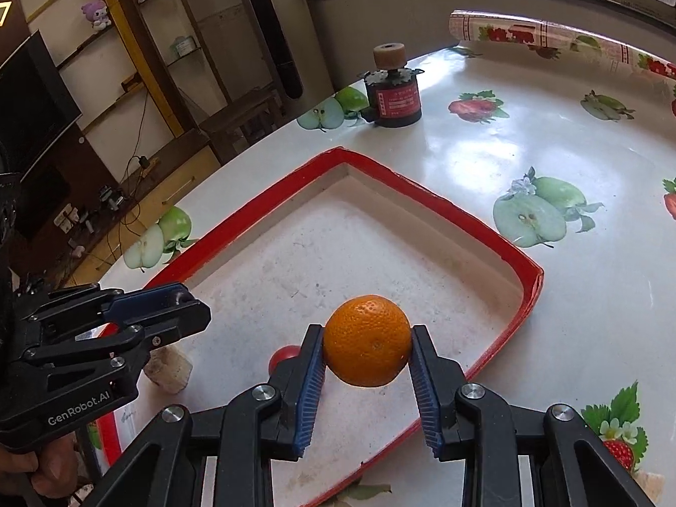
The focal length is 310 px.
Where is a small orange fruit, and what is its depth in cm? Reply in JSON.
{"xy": [366, 335], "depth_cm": 10.5}
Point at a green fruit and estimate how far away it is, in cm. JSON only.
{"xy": [526, 219], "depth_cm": 21.0}
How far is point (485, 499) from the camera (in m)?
0.040
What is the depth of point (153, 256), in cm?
27.0
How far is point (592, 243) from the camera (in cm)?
18.2
